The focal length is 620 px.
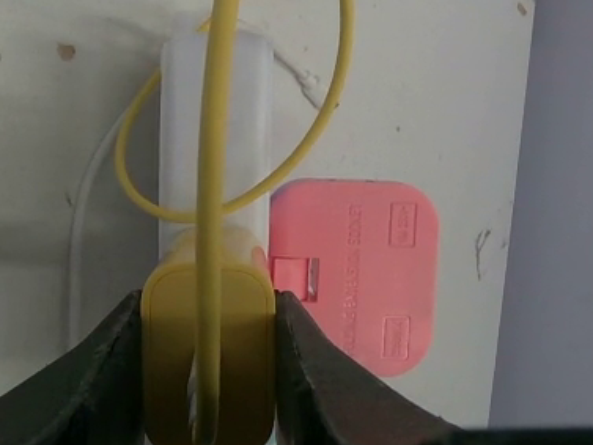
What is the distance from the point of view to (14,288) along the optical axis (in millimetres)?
181

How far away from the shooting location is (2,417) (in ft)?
0.256

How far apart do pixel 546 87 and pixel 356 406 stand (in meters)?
0.671

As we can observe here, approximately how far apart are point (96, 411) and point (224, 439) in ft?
0.134

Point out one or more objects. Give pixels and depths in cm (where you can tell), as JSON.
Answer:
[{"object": "yellow plug", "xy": [209, 360], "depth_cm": 11.8}, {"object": "pink plug", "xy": [348, 275], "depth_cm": 20.1}, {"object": "yellow cord", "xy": [239, 7]}]

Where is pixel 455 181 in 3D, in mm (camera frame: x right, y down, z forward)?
(123, -32, 489)

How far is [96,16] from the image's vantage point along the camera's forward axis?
194 mm

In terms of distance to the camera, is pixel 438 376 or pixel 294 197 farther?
pixel 438 376

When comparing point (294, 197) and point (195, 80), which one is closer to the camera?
point (195, 80)

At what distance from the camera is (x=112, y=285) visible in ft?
0.698

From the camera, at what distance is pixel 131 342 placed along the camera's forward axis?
0.120 m

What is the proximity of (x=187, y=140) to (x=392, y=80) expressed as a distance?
0.236 metres

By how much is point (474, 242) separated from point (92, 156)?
0.410 m

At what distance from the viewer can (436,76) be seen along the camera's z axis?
437 millimetres

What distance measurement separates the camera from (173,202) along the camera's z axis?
17.1 cm

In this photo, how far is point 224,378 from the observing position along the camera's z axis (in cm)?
12.3

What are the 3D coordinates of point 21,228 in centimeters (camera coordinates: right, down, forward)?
(-8.4, 0.2, 18.0)

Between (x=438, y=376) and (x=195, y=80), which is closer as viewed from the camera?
(x=195, y=80)
